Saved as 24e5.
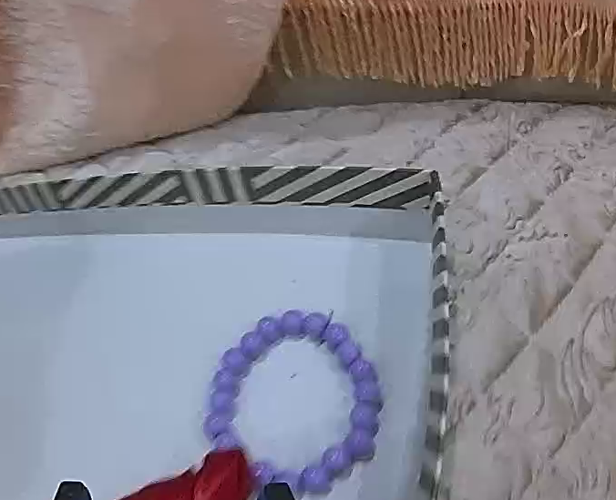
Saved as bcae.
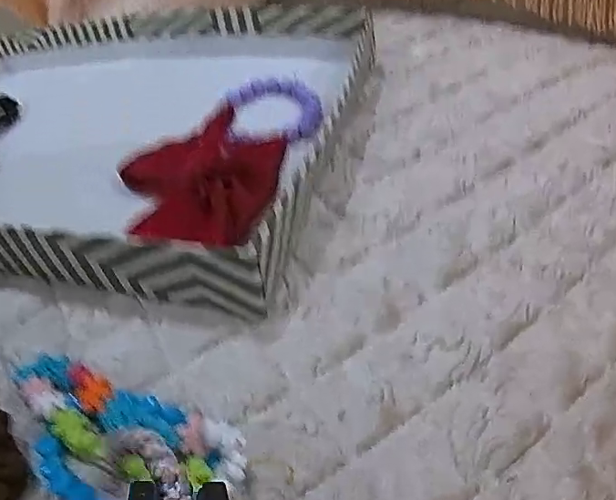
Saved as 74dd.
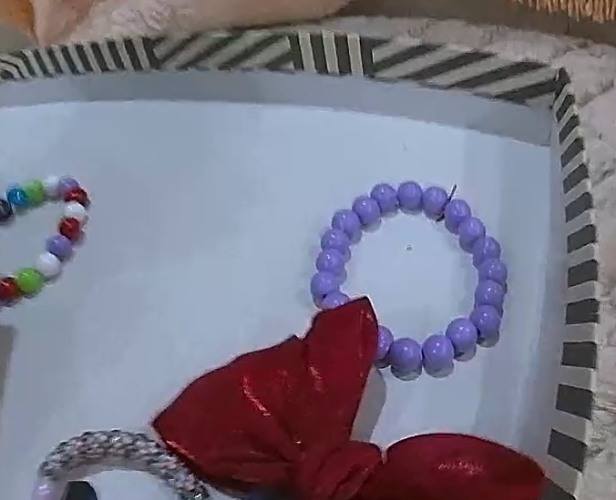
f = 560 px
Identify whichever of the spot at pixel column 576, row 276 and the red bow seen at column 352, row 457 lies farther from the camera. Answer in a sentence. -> Measured from the camera, the farther of the spot at pixel column 576, row 276 and the red bow seen at column 352, row 457 is the spot at pixel column 576, row 276.
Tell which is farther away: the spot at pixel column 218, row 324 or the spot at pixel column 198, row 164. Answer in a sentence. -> Between the spot at pixel column 218, row 324 and the spot at pixel column 198, row 164, the object deeper in the scene is the spot at pixel column 198, row 164.
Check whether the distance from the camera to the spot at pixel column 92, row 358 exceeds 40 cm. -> No
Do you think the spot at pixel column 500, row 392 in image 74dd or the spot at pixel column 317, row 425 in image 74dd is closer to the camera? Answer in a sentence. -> The nearer to the camera, of the spot at pixel column 500, row 392 in image 74dd and the spot at pixel column 317, row 425 in image 74dd, is the spot at pixel column 317, row 425 in image 74dd.
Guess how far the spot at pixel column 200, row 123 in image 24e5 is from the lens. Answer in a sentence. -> Seen from the camera, the spot at pixel column 200, row 123 in image 24e5 lies at a depth of 32.4 cm.
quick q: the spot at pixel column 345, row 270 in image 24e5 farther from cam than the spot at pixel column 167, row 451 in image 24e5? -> Yes
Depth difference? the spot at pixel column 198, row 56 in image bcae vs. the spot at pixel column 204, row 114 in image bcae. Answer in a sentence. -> Compared with the spot at pixel column 204, row 114 in image bcae, the spot at pixel column 198, row 56 in image bcae is farther from the lens by 6.0 cm.
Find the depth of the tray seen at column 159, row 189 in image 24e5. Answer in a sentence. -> Measured from the camera, the tray seen at column 159, row 189 in image 24e5 is 24.8 cm away.
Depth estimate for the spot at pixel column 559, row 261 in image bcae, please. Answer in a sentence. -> The distance between the lens and the spot at pixel column 559, row 261 in image bcae is 22.7 cm.
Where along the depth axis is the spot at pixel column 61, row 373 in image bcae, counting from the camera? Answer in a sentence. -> The spot at pixel column 61, row 373 in image bcae appears at a camera distance of 18.9 cm.
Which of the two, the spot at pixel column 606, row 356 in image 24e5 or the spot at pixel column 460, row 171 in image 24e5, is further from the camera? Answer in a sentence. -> Of the spot at pixel column 606, row 356 in image 24e5 and the spot at pixel column 460, row 171 in image 24e5, the more distant from the viewpoint is the spot at pixel column 460, row 171 in image 24e5.
